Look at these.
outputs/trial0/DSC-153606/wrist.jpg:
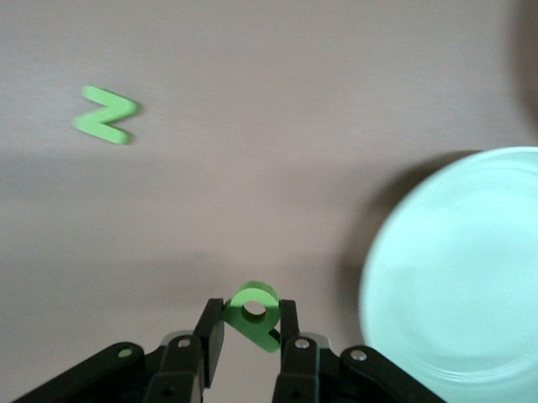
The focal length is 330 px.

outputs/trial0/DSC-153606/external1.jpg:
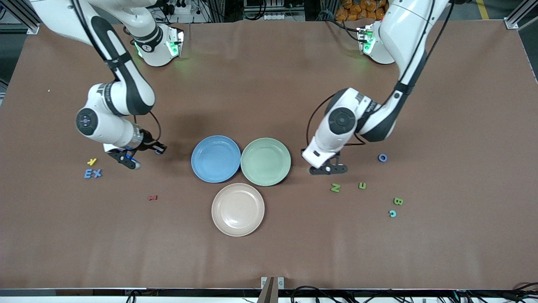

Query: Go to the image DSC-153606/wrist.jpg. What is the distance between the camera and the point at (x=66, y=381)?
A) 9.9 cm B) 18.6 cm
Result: A)
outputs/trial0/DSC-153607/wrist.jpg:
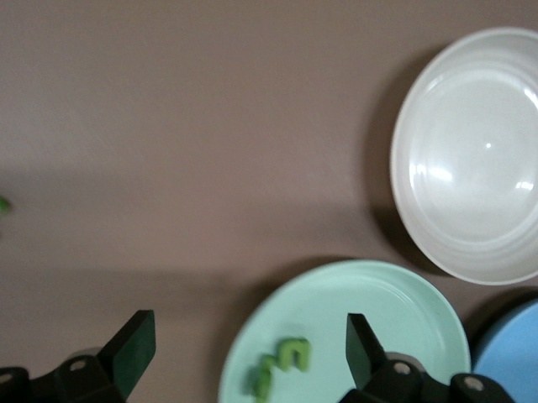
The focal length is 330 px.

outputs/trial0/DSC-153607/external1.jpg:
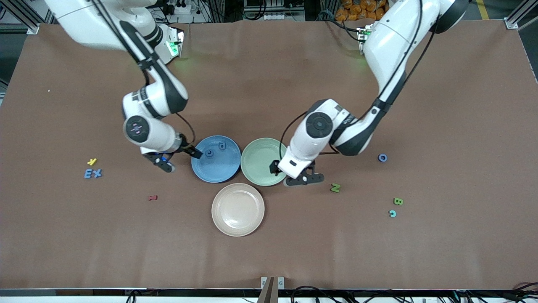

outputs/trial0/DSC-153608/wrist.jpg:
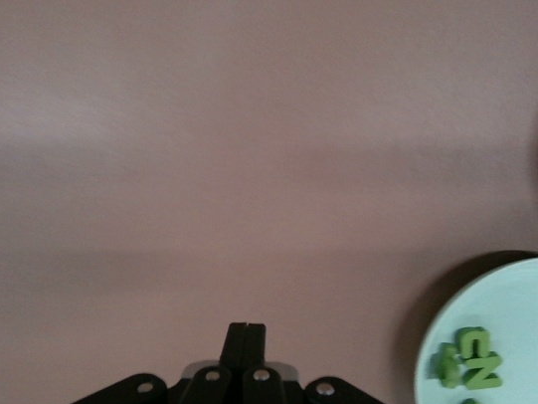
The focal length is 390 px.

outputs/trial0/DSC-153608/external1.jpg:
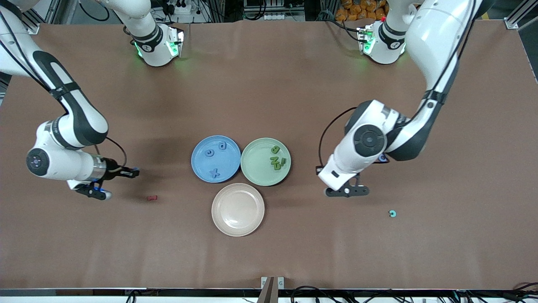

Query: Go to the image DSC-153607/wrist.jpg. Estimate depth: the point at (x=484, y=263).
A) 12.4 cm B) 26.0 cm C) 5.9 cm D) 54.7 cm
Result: B)
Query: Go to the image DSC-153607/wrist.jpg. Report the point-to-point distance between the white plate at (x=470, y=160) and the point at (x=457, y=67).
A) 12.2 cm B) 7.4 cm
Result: B)
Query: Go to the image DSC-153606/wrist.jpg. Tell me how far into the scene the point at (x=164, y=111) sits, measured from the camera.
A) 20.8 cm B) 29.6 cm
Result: A)
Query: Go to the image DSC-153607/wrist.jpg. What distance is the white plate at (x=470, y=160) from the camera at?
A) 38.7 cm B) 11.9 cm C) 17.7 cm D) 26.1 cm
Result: D)
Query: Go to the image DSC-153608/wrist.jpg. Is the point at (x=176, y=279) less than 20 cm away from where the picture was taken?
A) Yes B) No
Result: B)
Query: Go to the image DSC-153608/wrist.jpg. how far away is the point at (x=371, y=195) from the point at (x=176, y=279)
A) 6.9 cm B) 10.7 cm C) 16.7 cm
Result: C)
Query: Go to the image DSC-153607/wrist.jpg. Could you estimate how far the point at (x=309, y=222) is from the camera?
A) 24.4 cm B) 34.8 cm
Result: A)
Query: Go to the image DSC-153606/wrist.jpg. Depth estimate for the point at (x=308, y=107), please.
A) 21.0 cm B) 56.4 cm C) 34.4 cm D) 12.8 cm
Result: A)
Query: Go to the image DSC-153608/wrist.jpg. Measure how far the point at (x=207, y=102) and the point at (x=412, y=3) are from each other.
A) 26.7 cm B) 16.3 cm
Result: B)
